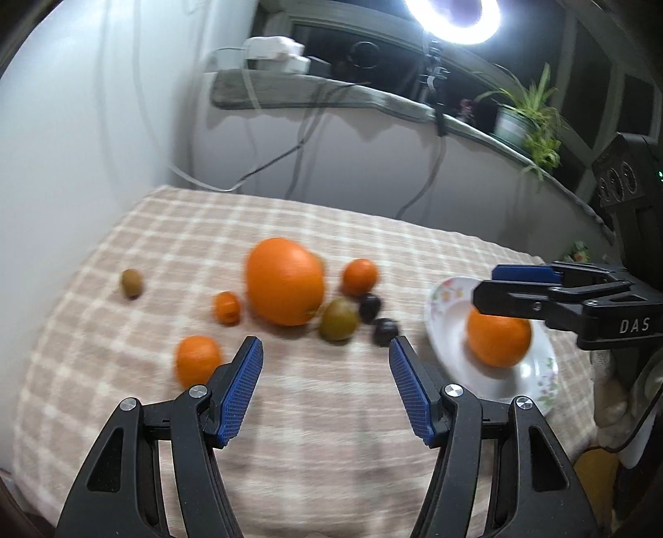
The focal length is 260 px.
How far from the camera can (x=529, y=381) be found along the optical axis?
0.597 feet

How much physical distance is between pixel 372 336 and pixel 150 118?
431 millimetres

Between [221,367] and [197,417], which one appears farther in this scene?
[221,367]

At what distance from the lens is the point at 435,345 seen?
178 mm

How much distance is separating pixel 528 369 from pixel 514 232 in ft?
1.829

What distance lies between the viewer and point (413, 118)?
40.6 centimetres

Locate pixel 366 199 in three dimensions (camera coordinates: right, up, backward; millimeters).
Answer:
(88, 167, -537)

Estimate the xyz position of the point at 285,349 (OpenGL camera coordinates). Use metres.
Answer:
(-0.032, -0.057, -0.191)

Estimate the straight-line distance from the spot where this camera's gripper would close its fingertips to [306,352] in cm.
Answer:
7.0

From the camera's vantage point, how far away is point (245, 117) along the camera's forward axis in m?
0.408

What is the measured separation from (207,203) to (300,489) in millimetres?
349

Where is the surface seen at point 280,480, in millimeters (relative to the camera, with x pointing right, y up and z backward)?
(-28, -124, -116)

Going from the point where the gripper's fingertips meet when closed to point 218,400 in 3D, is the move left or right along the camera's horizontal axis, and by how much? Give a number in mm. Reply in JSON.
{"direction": "left", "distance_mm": 36}

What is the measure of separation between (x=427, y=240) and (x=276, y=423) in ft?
1.083

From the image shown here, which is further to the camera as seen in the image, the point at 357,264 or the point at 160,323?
the point at 357,264

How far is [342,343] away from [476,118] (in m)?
1.301

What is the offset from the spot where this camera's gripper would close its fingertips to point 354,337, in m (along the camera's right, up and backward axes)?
(0.024, -0.019, -0.083)

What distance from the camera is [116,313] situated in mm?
169

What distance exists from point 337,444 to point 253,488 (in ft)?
0.208

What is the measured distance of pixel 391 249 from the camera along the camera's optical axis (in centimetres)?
32.8

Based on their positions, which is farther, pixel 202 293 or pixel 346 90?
pixel 346 90

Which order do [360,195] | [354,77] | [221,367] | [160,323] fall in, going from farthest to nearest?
[354,77]
[360,195]
[160,323]
[221,367]

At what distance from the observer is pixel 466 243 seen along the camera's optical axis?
0.400 m

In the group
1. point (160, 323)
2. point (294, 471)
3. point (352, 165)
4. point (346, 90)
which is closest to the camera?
point (294, 471)

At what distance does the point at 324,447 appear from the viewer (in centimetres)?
13.9

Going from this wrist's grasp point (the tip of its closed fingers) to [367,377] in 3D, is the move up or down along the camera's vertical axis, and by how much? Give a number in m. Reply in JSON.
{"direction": "down", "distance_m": 0.044}

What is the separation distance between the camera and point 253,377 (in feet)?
0.341
